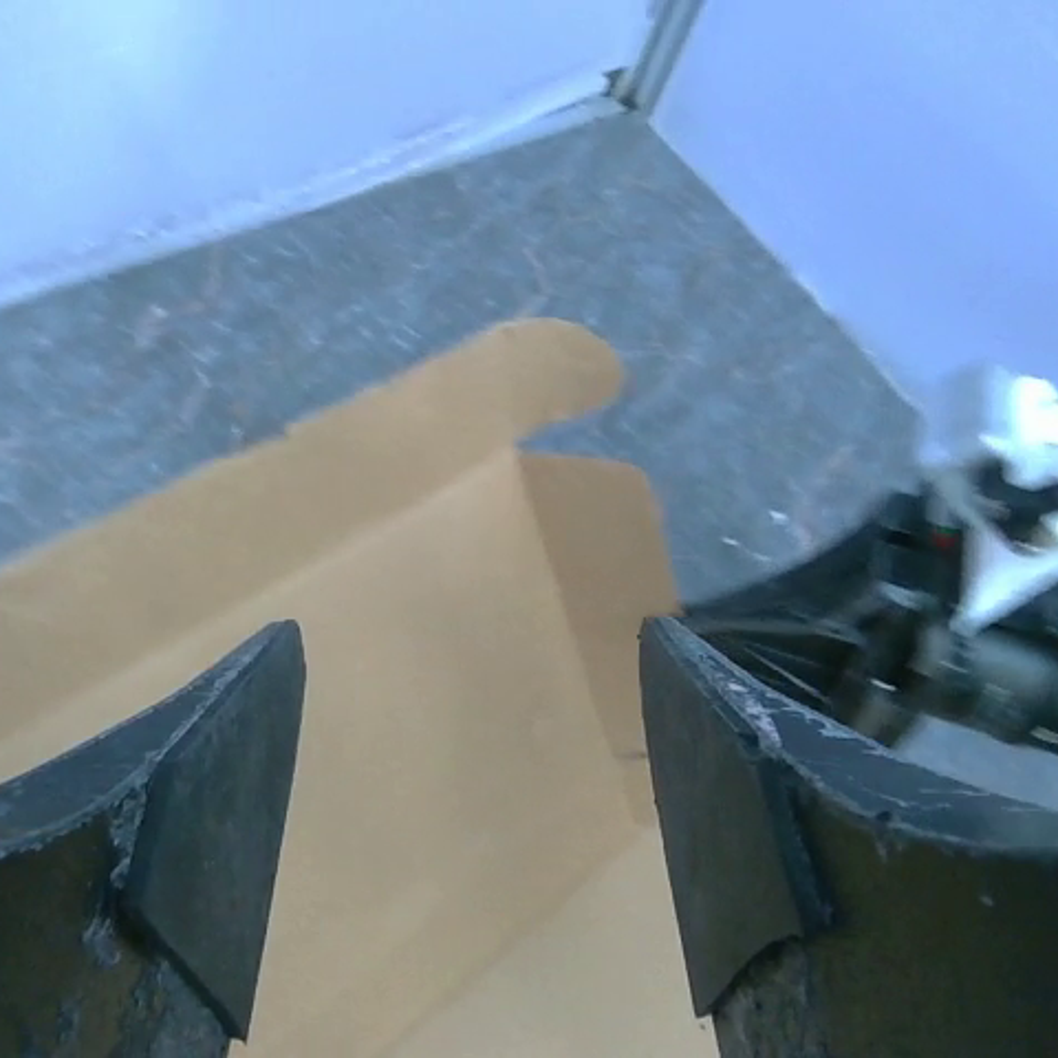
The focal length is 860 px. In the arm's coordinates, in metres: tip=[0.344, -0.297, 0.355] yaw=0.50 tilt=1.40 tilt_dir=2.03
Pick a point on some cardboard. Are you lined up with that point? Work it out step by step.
Cardboard: pixel (468, 583)
Going straight down, the gripper lands at: (338, 867)
Gap right in the picture ≈ 0.044 m
Gap up in the picture ≈ 0.109 m
Picture right, in the arm's axes = (cos(yaw), sin(yaw)) = (cos(0.50), sin(0.50)) = (0.878, 0.479)
Picture up, in the arm's axes = (-sin(yaw), cos(yaw)) = (-0.479, 0.878)
Move = gap right × picture right + gap up × picture up = 0.044 × (0.878, 0.479) + 0.109 × (-0.479, 0.878) = (-0.014, 0.117) m
Goal = tip + move = (0.344, -0.297) + (-0.014, 0.117) = (0.330, -0.180) m
Distance to move = √((-0.014)² + 0.117²) = 0.118 m
Lined up (within 0.02 m)? 0.118 ≥ 0.02, so no
